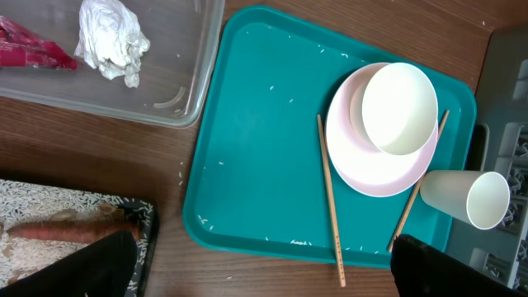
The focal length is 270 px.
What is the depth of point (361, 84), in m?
0.355
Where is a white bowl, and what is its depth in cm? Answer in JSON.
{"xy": [399, 108], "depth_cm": 38.6}
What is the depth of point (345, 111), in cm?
36.5
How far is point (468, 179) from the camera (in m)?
0.351
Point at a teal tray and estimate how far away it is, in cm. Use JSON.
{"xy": [264, 124], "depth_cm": 34.6}
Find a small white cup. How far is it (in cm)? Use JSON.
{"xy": [466, 198], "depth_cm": 33.8}
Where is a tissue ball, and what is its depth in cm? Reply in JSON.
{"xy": [110, 37], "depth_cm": 25.3}
